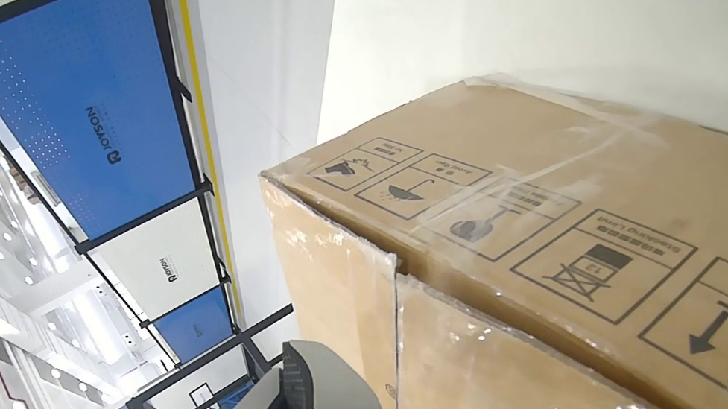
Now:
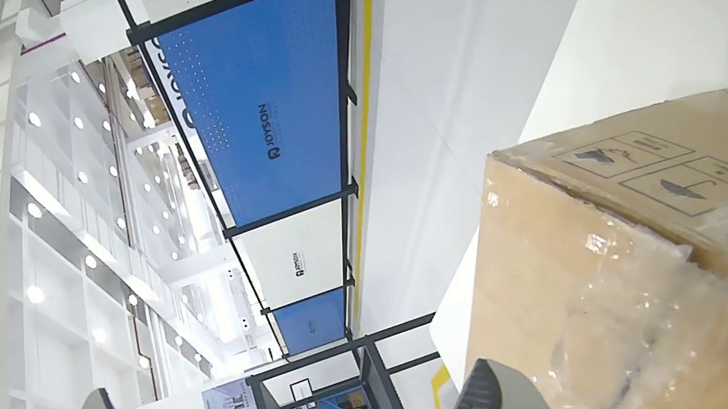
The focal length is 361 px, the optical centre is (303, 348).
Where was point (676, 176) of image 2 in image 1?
[402, 180]
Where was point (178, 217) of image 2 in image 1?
[23, 237]
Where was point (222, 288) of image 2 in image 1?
[93, 307]
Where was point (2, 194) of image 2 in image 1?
out of view
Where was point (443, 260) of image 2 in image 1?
hidden
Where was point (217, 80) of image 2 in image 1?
[35, 82]
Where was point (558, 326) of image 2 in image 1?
[346, 324]
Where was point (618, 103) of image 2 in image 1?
[389, 99]
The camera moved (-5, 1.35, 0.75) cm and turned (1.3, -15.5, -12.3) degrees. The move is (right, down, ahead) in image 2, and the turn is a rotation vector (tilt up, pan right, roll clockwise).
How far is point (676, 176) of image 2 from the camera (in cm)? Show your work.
Match in image 1: (402, 180)
Lens distortion: too large to triangulate
Depth: about 12.8 cm
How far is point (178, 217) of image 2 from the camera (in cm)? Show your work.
Match in image 1: (23, 237)
Lens distortion: too large to triangulate
Depth: about 599.1 cm
